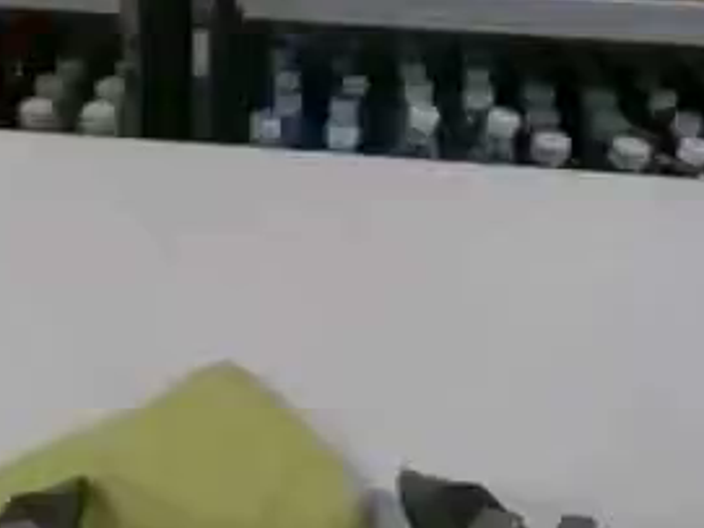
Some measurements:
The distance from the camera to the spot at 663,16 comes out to 33.7 inches.
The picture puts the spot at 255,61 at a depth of 39.5 inches.
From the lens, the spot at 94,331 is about 10.5 inches away.
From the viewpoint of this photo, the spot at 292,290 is 11.8 inches away.
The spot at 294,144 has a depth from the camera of 37.7 inches.
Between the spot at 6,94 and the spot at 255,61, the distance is 11.3 inches.
